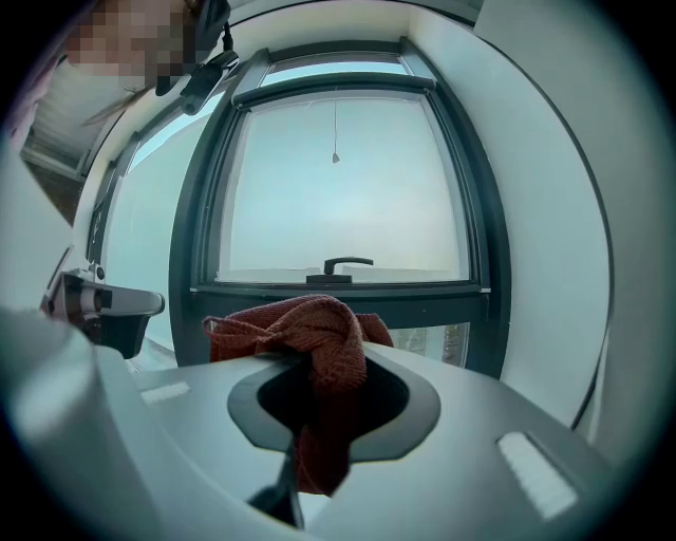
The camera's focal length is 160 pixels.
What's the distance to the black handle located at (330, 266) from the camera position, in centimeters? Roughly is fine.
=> 40 cm.
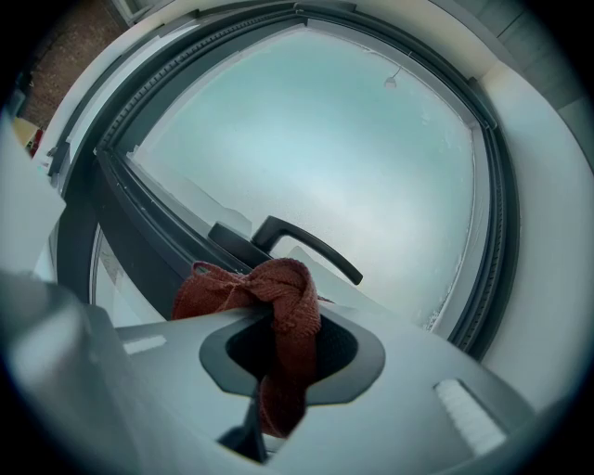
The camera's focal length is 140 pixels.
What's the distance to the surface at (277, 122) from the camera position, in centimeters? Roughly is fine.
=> 20 cm.
